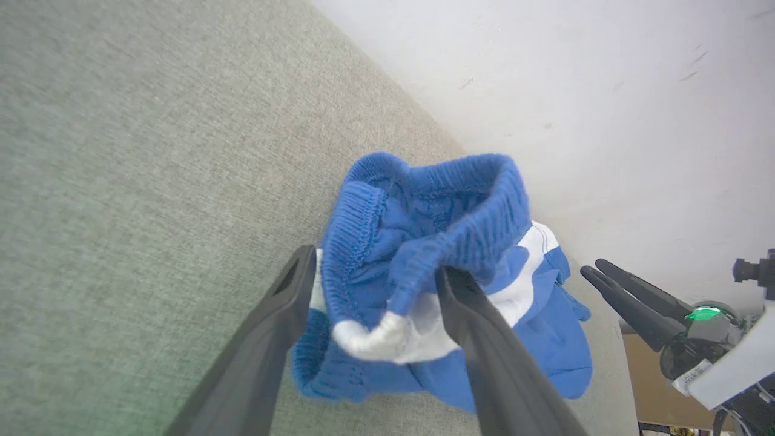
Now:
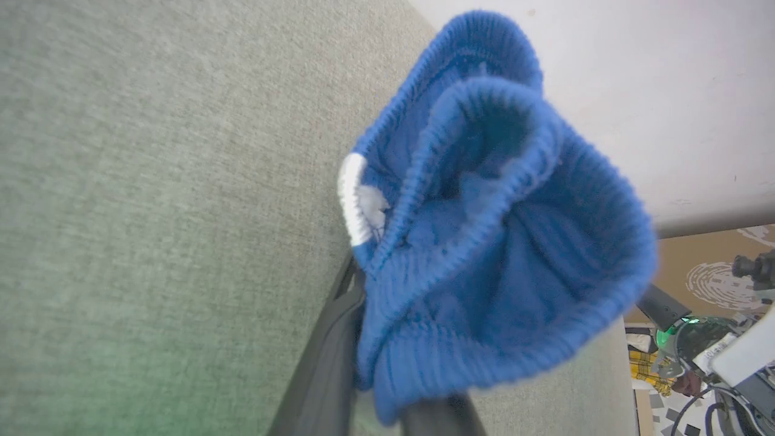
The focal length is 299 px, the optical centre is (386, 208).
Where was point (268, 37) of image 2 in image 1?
[311, 192]
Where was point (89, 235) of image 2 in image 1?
[142, 412]
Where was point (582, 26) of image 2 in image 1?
[595, 139]
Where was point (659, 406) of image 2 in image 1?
out of view
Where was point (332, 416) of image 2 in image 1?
on the gripper
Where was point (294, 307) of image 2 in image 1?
out of view
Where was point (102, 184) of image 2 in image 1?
[158, 361]
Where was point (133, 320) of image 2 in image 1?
out of view
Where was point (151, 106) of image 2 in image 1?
[207, 278]
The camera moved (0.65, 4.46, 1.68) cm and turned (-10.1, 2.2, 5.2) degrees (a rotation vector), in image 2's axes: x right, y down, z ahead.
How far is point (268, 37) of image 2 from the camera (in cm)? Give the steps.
In image 1: (311, 192)
Lens distortion: small
Without the rotation = (311, 192) rotated by (10.1, -2.2, -5.2) degrees = (293, 145)
Disparity in y = 145 - 37 = 108 px
Pixels from centre = 145 - 208 = -63 px
Depth = (focal length * move down - pixels from centre * move ahead) / disparity = (299 * 4.46 - (-63) * 1.68) / 108 = (1333.54 - (-105.84)) / 108 = 1439.38 / 108 = 13.3 cm
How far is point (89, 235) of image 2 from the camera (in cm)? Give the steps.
In image 1: (142, 412)
Lens distortion: too large to triangulate
Depth: about 7.5 cm
